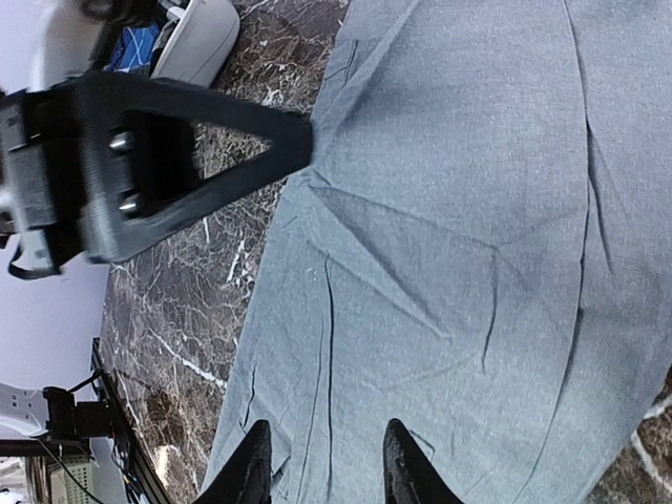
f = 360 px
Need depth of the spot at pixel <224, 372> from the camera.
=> 28.6 cm
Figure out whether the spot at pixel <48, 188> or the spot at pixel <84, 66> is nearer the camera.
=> the spot at pixel <48, 188>
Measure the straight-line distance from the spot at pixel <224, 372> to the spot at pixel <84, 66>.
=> 25.0 cm
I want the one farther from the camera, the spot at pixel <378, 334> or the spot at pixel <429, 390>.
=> the spot at pixel <378, 334>
